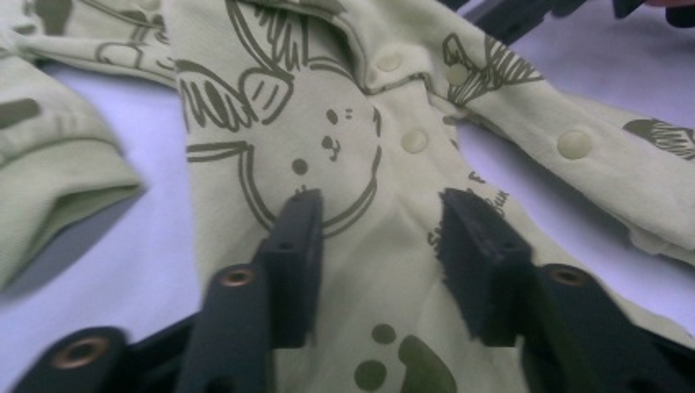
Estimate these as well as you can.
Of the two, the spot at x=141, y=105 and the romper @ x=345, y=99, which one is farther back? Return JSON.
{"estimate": "spot at x=141, y=105"}

